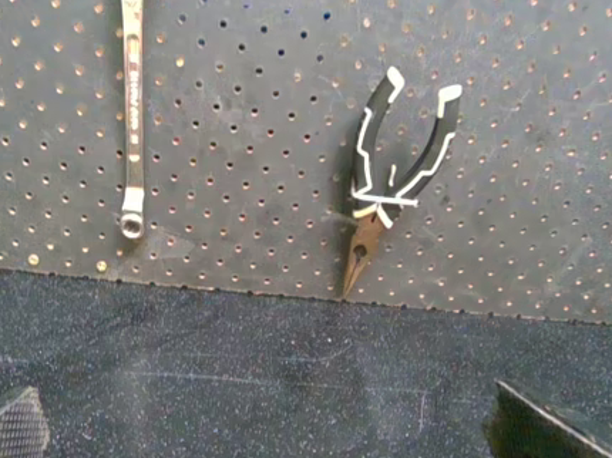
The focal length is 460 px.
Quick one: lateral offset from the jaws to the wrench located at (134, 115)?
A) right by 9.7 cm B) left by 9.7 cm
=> B
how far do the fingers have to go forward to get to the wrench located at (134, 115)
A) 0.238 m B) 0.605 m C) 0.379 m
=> A
